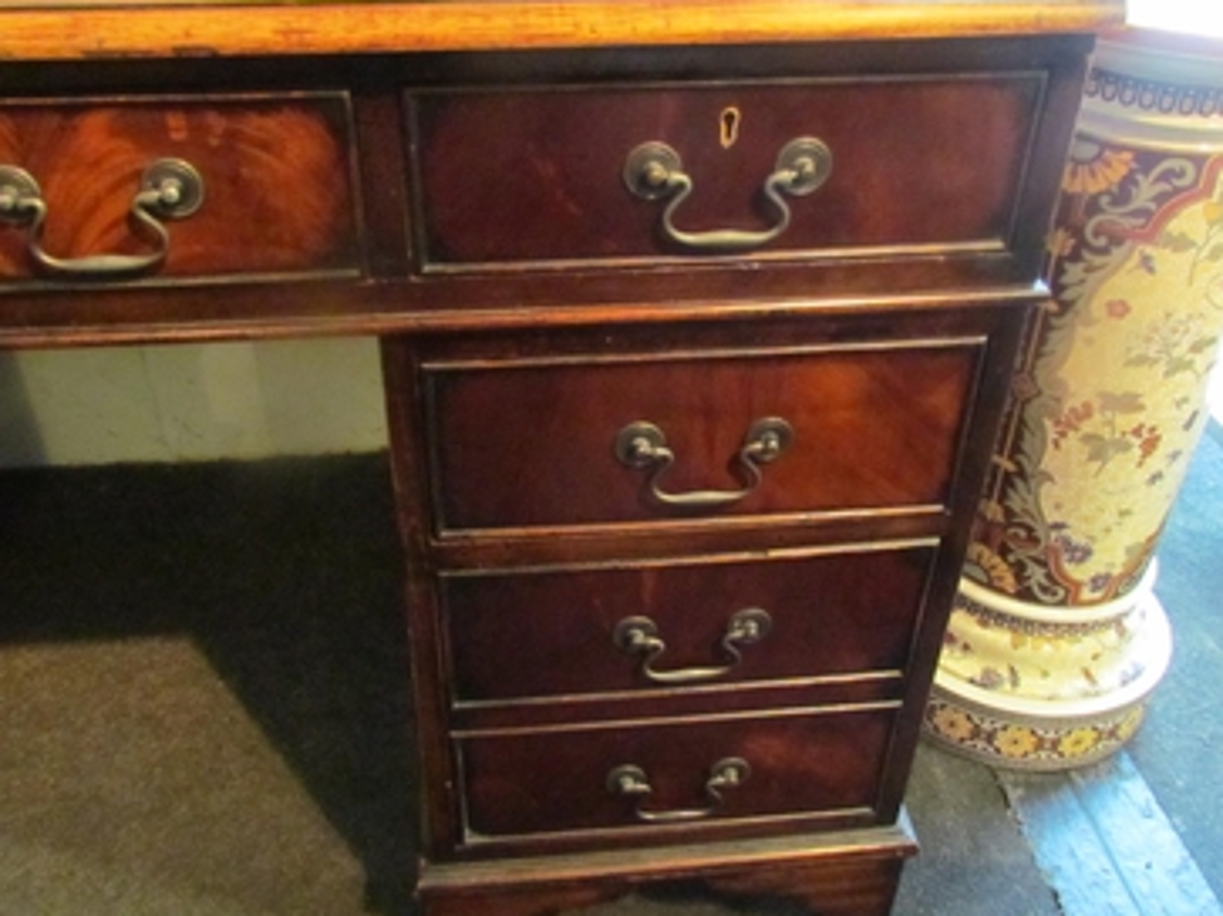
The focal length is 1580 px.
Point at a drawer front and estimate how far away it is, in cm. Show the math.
Location: (726, 163)
Opposite edges: (416, 183), (1022, 156)
Apparent size = sqrt((1022 - 416)^2 + (183 - 156)^2) = 607 px
True size: about 35.5 cm
Depth = focal length * true size / apparent size = 1580 * 35.5 / 607 = 92.4 cm
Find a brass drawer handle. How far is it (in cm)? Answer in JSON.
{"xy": [143, 213], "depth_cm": 90.1}
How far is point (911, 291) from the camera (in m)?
0.98
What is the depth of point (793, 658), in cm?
115.9
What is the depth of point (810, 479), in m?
1.06
